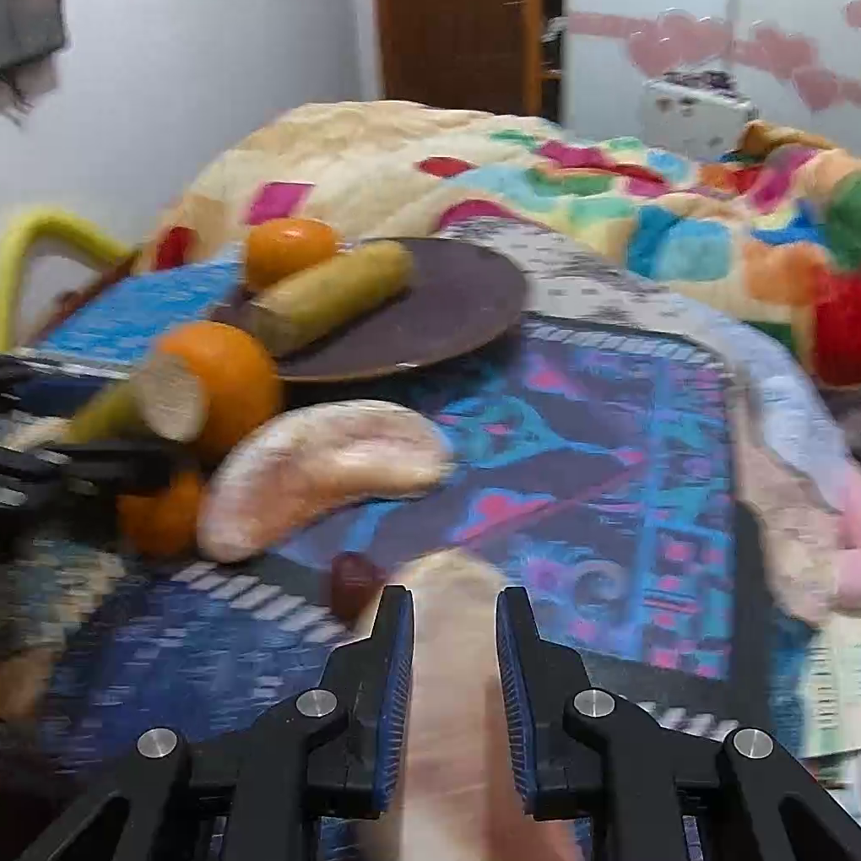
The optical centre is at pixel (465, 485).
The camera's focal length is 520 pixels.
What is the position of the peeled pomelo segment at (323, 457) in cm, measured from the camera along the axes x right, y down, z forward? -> -4.8, -0.8, 19.5
